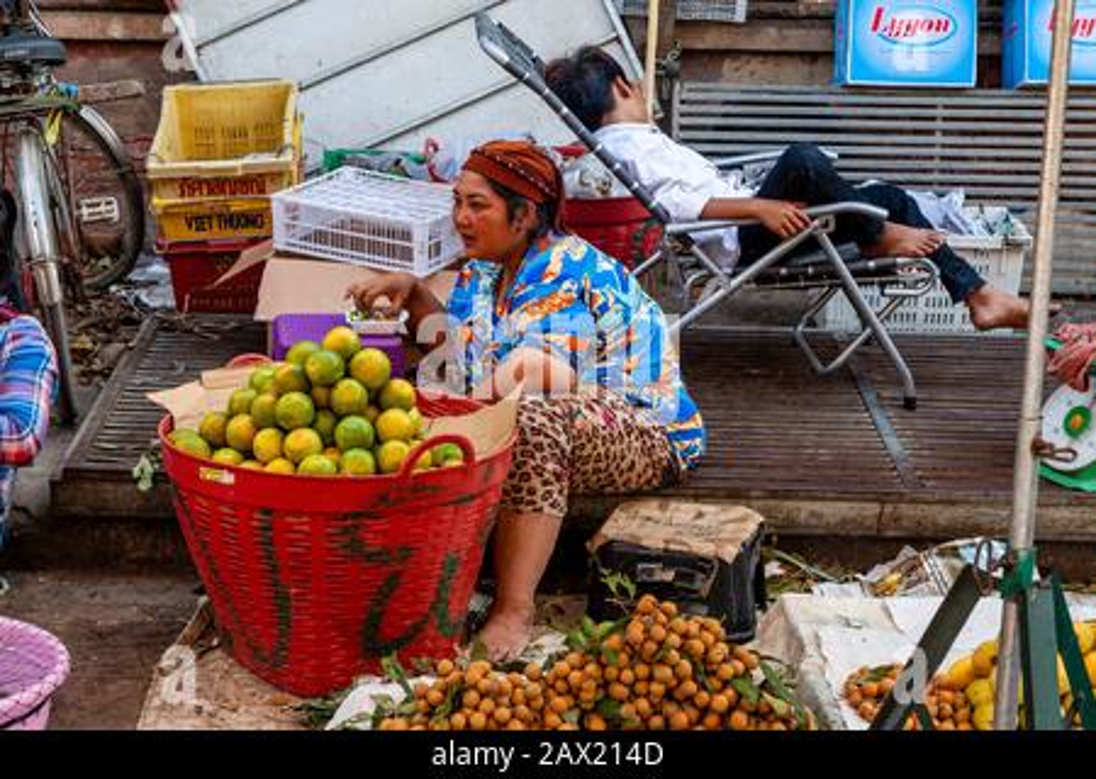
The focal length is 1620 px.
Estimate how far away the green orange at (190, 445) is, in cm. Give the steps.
Edges: (169, 436), (211, 452)
Real size ≈ 10.8 cm
Apparent size = √((211 − 169)² + (452 − 436)²) = 45 px
Depth = focal length × real size / apparent size = 1620 × 10.8 / 45 = 388.8 cm
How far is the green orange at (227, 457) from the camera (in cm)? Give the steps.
Edges: (211, 454), (244, 459)
Real size ≈ 7.9 cm
Apparent size = √((244 − 211)² + (459 − 454)²) = 33 px
Depth = focal length × real size / apparent size = 1620 × 7.9 / 33 = 387.8 cm
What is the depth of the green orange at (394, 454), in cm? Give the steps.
Edges: (377, 452), (410, 452)
Real size ≈ 7.8 cm
Apparent size = 410 − 377 = 33 px
Depth = focal length × real size / apparent size = 1620 × 7.8 / 33 = 382.9 cm
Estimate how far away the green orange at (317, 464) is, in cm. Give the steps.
Edges: (296, 467), (337, 467)
Real size ≈ 9.5 cm
Apparent size = 337 − 296 = 41 px
Depth = focal length × real size / apparent size = 1620 × 9.5 / 41 = 375.4 cm
